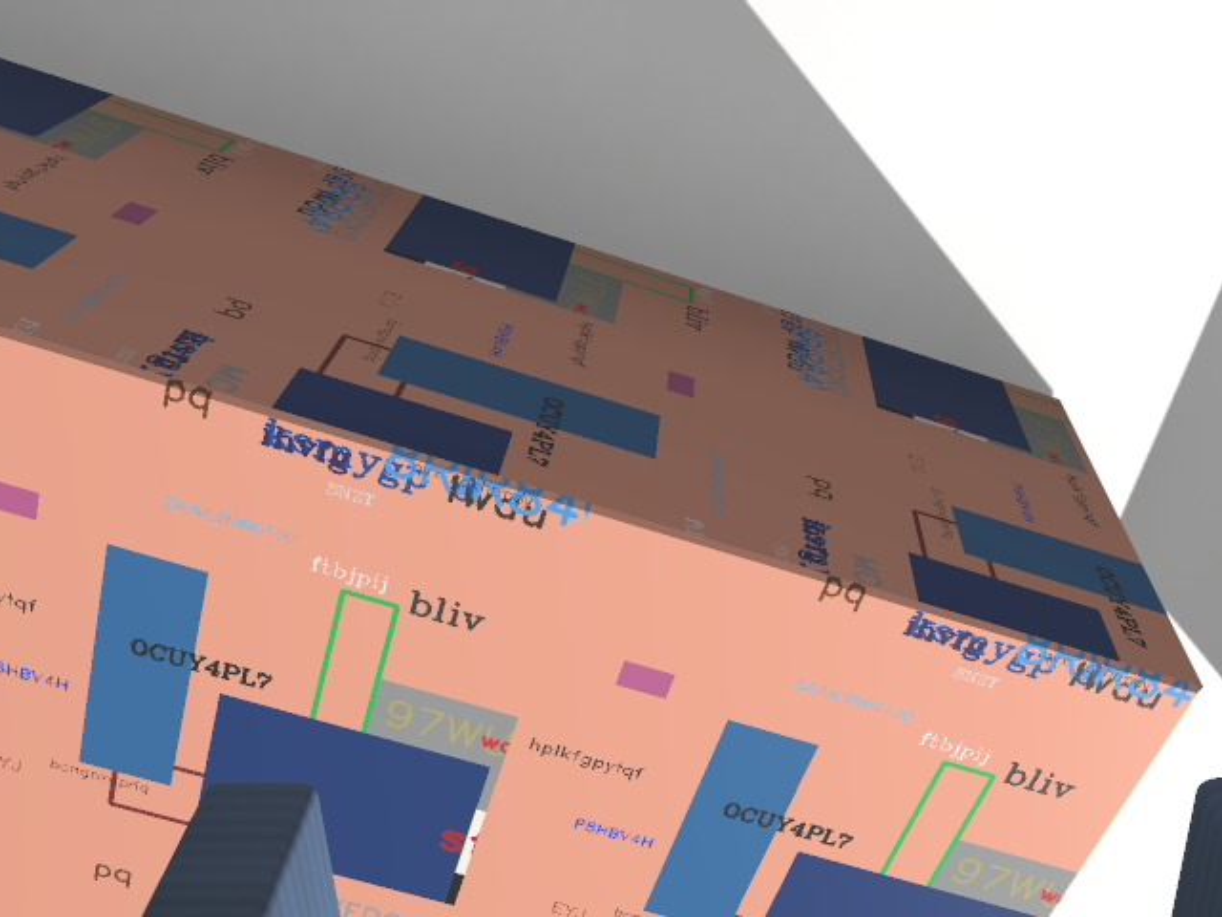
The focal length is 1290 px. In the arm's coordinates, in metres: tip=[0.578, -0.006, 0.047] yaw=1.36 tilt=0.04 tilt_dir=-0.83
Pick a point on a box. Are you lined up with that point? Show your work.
Box: at (440, 551)
Going straight down, the gripper lands at: (744, 291)
Offset right in the picture ≈ -0.040 m
Offset up in the picture ≈ -0.001 m
Picture right, in the arm's axes = (cos(yaw), sin(yaw)) = (cos(1.36), sin(1.36)) = (0.209, 0.978)
Picture up, in the arm's axes = (-sin(yaw), cos(yaw)) = (-0.978, 0.209)
Move = offset right * picture right + offset up * picture up = -0.040 * (0.209, 0.978) + (-0.001) * (-0.978, 0.209) = (-0.007, -0.039) m
New position = tip + move = (0.578, -0.006) + (-0.007, -0.039) = (0.571, -0.045) m
Distance to move = sqrt((-0.007)^2 + (-0.039)^2) = 0.040 m
Lined up (within 0.02 m)? 0.040 >= 0.02, so no
